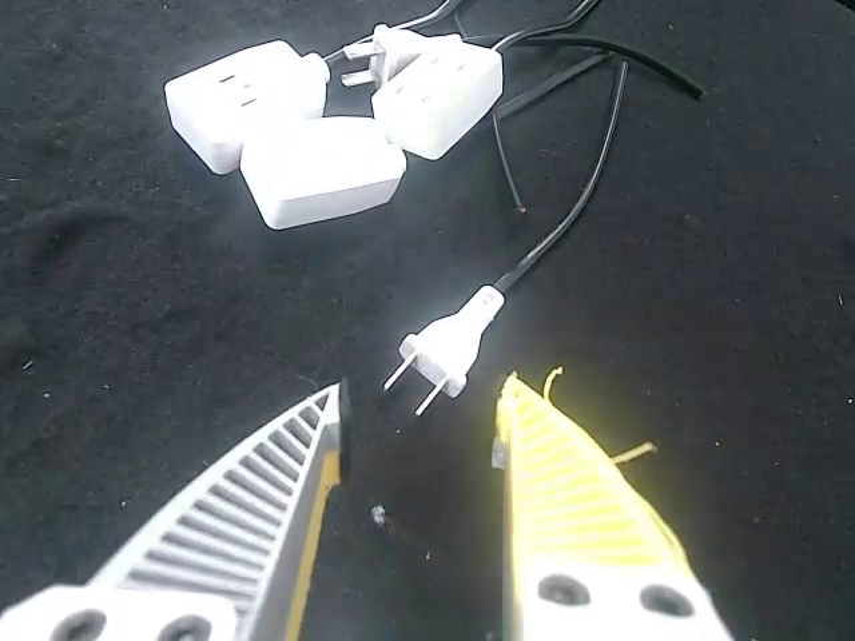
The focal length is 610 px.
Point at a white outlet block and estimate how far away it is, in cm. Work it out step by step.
Position in the image: (434, 100)
Edge pixels: (411, 64), (472, 124)
Apparent span = √((472 − 411)² + (124 − 64)²) = 86 px
Actual span ≈ 3.1 cm
Distance = focal length × actual span ÷ apparent span = 610 × 3.1 ÷ 86 = 22.0 cm
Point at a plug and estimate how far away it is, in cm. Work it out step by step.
Position in the image: (441, 353)
Edge pixels: (418, 333), (475, 360)
Apparent span = √((475 − 418)² + (360 − 333)²) = 63 px
Actual span ≈ 2.0 cm
Distance = focal length × actual span ÷ apparent span = 610 × 2.0 ÷ 63 = 19.4 cm
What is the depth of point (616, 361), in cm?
21.7
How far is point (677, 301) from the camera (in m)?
0.234
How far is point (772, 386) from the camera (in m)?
0.226
